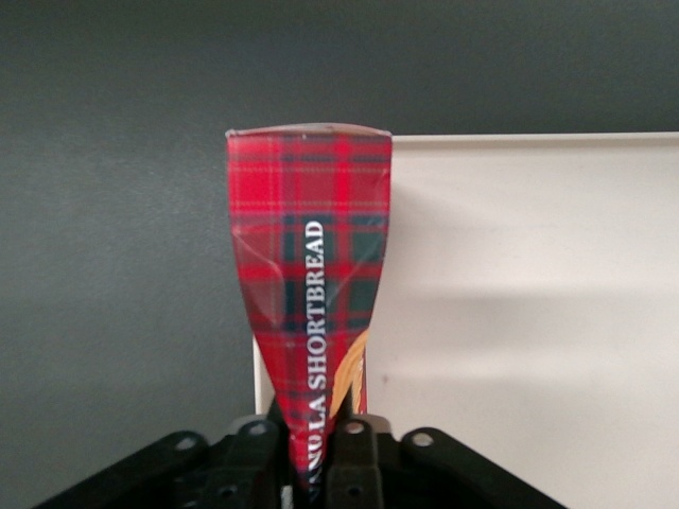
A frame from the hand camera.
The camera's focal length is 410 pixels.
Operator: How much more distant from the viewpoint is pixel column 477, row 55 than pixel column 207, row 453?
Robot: About 12.1 centimeters
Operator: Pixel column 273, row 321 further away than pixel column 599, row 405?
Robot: Nope
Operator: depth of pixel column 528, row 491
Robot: About 8.9 centimeters
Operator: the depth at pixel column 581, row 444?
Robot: About 23.8 centimeters
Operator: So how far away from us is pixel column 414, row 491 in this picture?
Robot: About 10.5 centimeters
